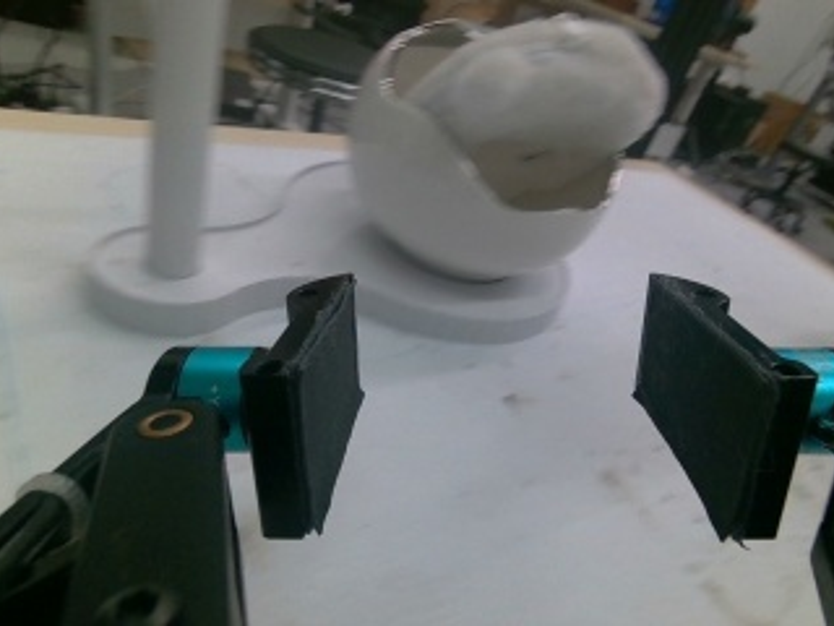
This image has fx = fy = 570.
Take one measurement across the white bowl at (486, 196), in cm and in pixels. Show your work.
True span ≈ 12.5 cm
Opposite edges: (365, 71), (566, 254)
Span in pixels = √((566 − 365)² + (254 − 71)²) = 272 px
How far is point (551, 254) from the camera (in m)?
0.269
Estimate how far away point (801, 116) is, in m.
3.683
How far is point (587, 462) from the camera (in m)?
0.232
